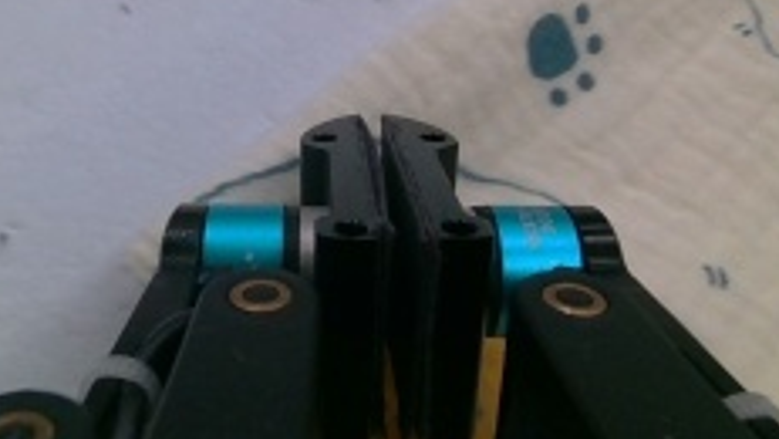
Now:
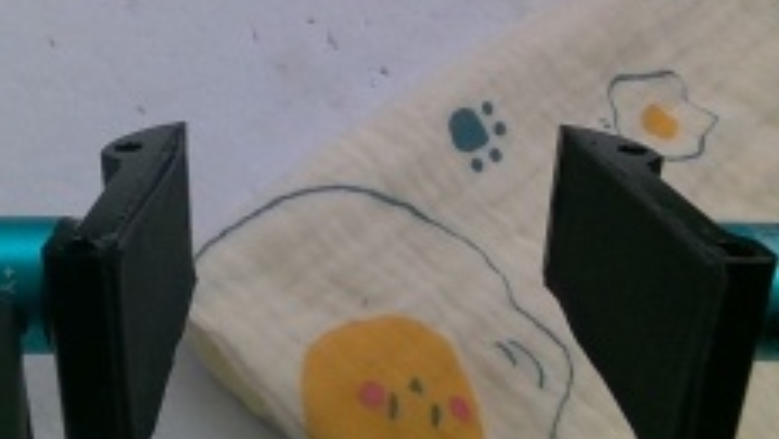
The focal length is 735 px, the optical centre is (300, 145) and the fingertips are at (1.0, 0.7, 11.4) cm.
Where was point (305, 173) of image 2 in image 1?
[338, 102]
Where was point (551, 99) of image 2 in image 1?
[668, 0]
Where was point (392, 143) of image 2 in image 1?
[449, 69]
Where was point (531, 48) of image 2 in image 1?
out of view
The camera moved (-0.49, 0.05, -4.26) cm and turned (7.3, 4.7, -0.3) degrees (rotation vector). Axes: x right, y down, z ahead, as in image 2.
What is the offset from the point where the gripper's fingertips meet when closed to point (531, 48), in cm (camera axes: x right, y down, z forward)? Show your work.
Match in image 1: out of view, so can't triangulate
Estimated depth ~ 18.6 cm
Right of the camera = (x - centre x) * depth / focal length = (531 - 300) * 18.6 / 735 = 5.8 cm
Down from the camera = (y - centre y) * depth / focal length = (48 - 145) * 18.6 / 735 = -2.5 cm
Offset = (right, down, depth) - fingertips = (5.8, -2.5, 18.6) - (1.0, 0.7, 11.4) = (4.8, -3.2, 7.2) cm
Between the fingers? no
